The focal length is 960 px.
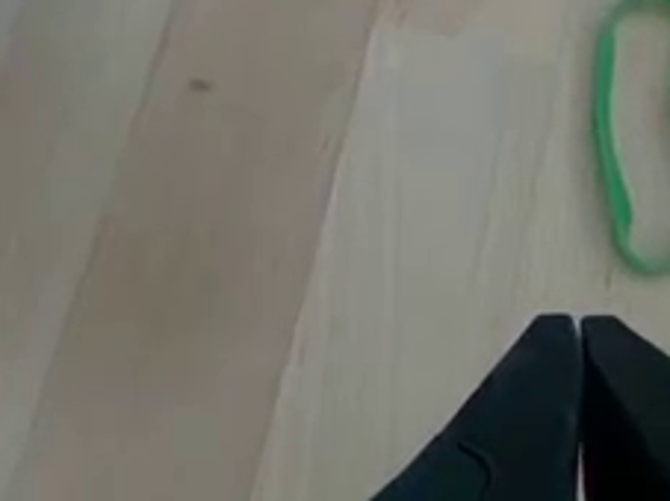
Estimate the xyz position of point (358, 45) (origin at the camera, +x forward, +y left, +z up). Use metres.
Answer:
(0.234, -0.006, 0.050)

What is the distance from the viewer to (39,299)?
0.712ft

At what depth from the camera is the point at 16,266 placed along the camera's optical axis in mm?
219

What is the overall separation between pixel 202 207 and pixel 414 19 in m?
0.070

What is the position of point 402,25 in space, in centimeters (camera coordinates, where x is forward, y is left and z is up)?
(23.6, -1.7, 5.6)

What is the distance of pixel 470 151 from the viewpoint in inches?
8.97

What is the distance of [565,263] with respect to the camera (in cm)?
22.2

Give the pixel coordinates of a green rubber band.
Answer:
[650, 166]

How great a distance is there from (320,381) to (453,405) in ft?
0.098

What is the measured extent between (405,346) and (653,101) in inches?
3.50

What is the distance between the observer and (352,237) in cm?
22.2

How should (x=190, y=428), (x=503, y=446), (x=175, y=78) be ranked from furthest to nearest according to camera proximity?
(x=175, y=78) > (x=190, y=428) > (x=503, y=446)

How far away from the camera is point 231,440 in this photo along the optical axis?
0.690ft

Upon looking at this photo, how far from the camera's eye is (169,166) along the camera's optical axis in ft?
0.739

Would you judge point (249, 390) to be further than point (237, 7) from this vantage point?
No

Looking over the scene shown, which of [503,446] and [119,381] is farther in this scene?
[119,381]

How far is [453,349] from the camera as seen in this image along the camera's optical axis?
0.709 feet

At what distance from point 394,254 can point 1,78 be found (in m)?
0.099
